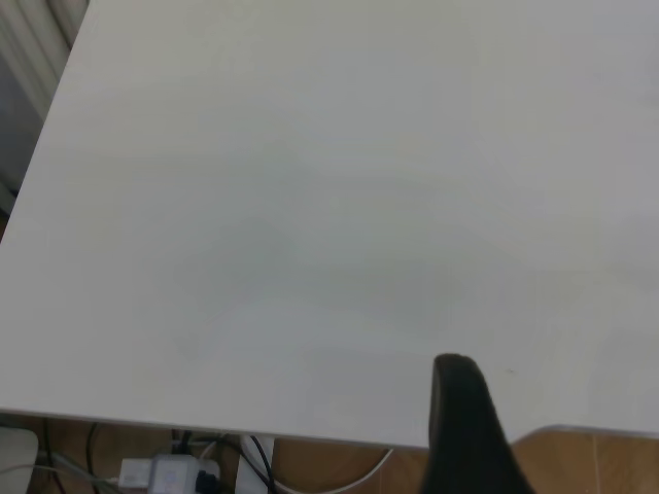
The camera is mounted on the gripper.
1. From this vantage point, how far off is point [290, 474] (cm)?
Close to 144.0 cm.
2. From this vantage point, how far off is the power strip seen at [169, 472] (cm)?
133.9 cm, roughly.
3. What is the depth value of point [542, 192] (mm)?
It's about 548 mm away.
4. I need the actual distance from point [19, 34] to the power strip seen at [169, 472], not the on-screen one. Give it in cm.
Just about 94.7 cm.
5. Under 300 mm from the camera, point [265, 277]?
No
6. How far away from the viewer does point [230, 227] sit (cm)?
Point [230, 227] sits about 53.4 cm away.
